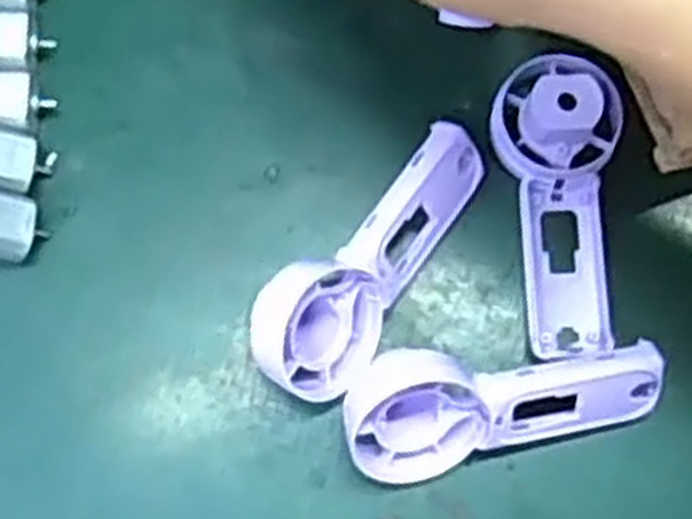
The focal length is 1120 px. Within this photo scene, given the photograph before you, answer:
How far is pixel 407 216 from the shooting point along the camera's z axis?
0.328 metres

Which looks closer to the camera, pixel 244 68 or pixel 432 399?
pixel 432 399

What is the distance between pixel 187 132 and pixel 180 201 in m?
0.023

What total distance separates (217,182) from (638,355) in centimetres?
14.0

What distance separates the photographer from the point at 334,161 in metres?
0.354

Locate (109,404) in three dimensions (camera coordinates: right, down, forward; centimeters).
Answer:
(-7.2, 4.4, 34.1)

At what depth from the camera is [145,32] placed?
0.363 m

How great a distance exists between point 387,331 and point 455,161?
2.20 inches

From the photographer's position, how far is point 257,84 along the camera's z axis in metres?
0.362

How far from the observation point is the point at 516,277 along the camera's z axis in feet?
1.140

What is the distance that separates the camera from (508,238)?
34.9 centimetres

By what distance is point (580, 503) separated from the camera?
0.329m

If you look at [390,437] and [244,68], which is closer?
[390,437]

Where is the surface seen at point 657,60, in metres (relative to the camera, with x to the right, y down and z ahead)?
(0.065, -0.042, 0.233)

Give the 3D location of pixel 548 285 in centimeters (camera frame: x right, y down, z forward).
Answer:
(6.3, 0.8, 34.5)

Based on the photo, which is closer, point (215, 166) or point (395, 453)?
point (395, 453)

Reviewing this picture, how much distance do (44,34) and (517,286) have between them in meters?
0.169

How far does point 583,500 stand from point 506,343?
52mm

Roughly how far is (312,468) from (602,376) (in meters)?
0.090

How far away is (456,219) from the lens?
34.5cm

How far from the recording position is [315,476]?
1.092 feet
